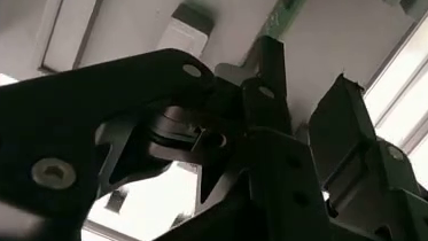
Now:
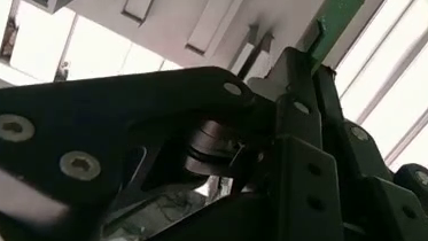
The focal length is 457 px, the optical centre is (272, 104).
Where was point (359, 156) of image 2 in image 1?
on the gripper
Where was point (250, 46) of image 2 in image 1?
hidden
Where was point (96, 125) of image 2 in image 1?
on the gripper
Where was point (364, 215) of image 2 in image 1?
on the gripper
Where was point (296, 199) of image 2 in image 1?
on the gripper
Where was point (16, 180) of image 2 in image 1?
on the gripper
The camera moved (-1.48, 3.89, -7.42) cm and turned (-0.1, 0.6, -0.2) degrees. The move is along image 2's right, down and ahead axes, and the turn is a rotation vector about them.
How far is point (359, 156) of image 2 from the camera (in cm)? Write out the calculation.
In image 1: it moves with the camera, so can't triangulate
Estimated depth ~ 12.0 cm
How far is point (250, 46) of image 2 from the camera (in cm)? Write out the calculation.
In image 1: hidden, so can't triangulate
Estimated depth ~ 26.8 cm
